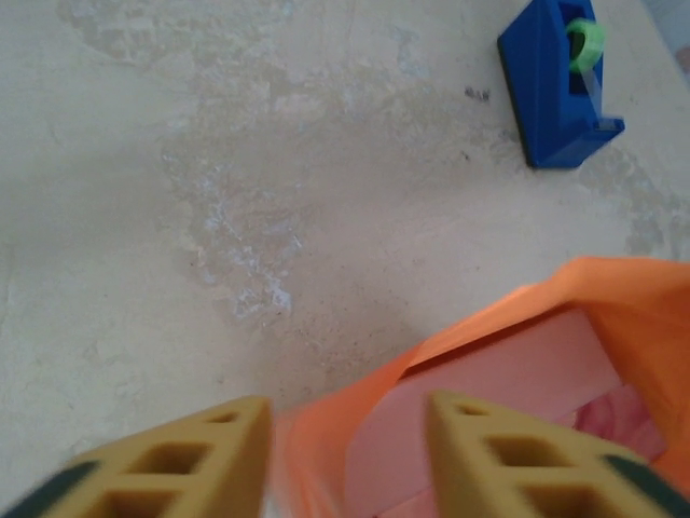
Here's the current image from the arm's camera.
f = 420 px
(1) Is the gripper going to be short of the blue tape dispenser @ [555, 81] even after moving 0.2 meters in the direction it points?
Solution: yes
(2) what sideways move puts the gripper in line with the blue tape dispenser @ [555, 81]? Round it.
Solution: 0.19 meters right
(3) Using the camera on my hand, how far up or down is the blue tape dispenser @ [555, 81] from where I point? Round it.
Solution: 0.05 meters up
